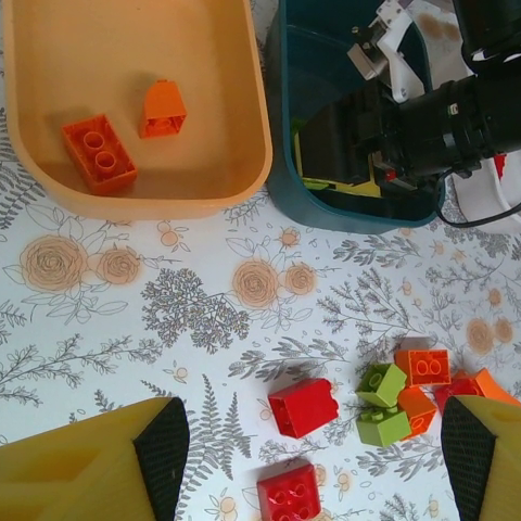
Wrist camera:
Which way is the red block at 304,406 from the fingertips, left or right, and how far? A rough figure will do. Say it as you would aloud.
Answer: four millimetres left
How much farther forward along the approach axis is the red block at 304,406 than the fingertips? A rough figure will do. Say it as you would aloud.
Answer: one hundred sixty-five millimetres
